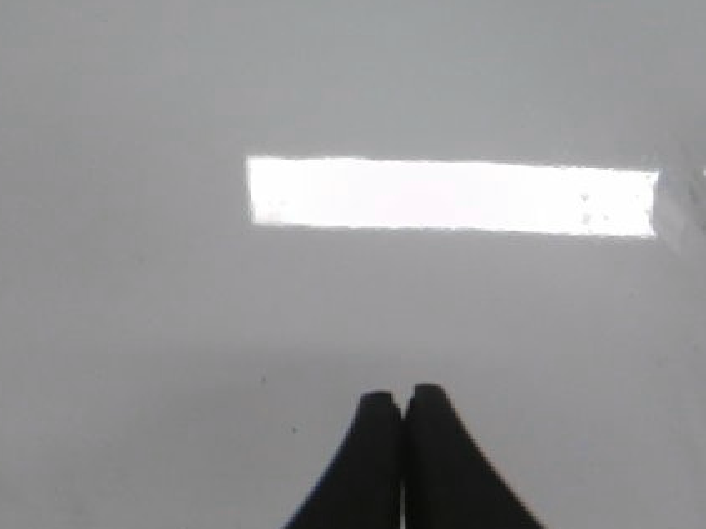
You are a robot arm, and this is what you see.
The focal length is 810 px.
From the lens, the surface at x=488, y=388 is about 18.0 centimeters away.
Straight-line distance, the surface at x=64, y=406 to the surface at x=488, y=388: 9.2 centimeters.
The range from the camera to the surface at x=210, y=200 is 19.6 centimeters.
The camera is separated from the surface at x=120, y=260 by 19.2 centimeters.
